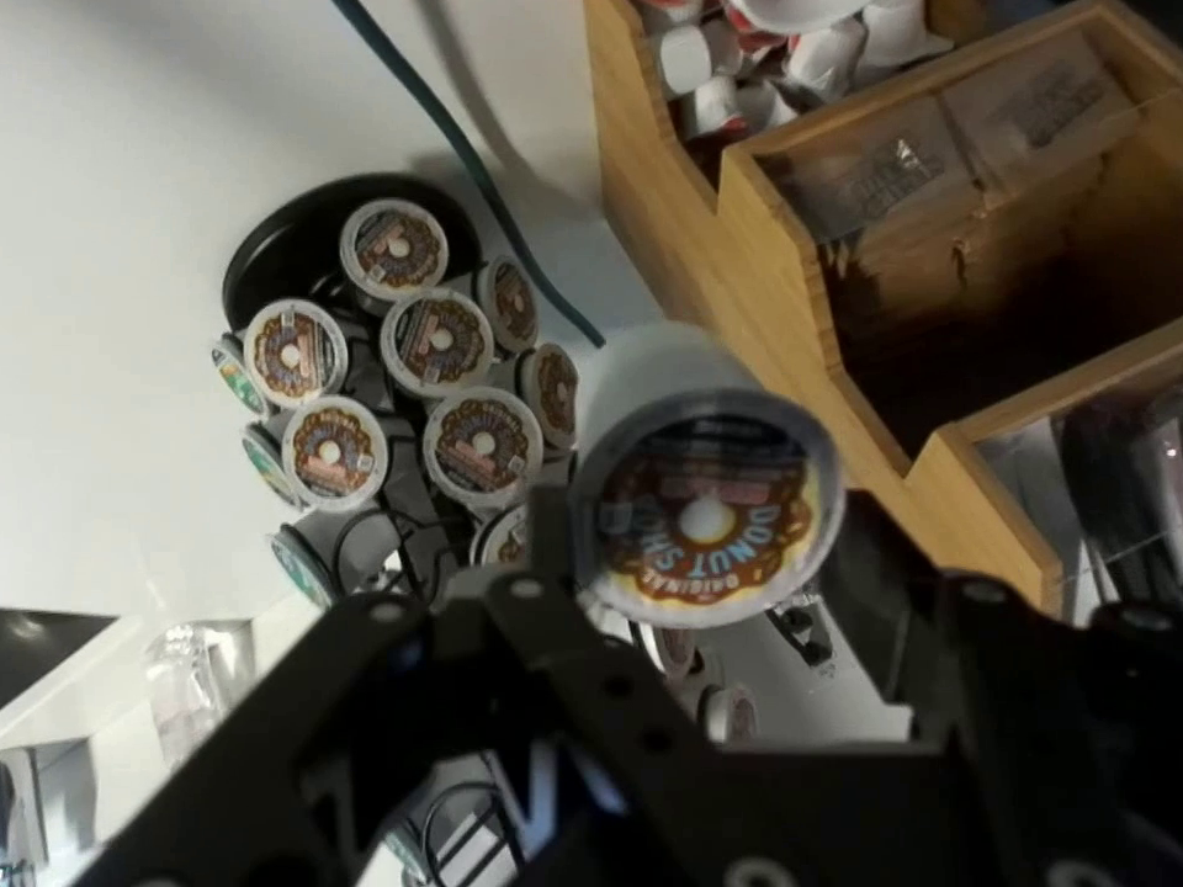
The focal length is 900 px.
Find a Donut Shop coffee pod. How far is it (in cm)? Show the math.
Position in the image: (335, 441)
Opposite edges: (308, 404), (365, 504)
Apparent size = √((365 − 308)² + (504 − 404)²) = 115 px
Physical size ≈ 5.1 cm
Depth = focal length × physical size / apparent size = 900 × 5.1 / 115 = 39.9 cm
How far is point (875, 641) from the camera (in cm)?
14.2
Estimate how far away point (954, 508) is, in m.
0.30
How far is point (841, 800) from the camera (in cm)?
8.9
